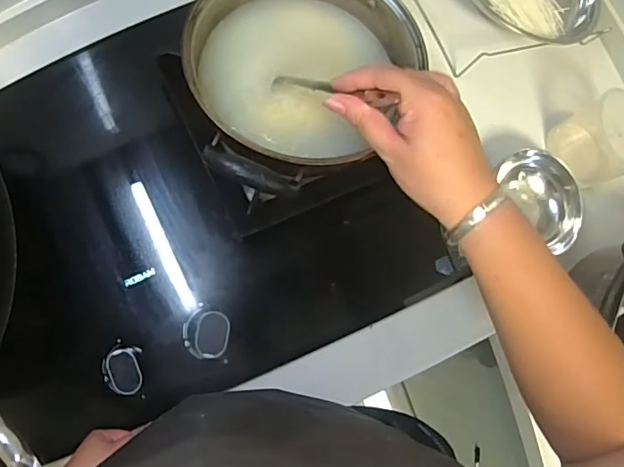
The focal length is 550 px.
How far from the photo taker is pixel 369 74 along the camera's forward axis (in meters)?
0.380

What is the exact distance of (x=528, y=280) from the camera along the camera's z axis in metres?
0.353

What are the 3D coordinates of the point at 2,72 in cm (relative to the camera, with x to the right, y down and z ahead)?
(-36.5, -21.2, 57.8)

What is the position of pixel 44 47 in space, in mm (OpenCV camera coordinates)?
(-310, -237, 585)

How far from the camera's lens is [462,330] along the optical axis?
571 millimetres

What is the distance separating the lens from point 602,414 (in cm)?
32.6

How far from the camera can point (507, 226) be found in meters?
0.360

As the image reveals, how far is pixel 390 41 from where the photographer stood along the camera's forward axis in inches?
20.50

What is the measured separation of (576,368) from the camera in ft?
1.110

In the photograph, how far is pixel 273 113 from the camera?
520mm

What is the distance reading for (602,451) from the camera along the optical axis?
0.330m
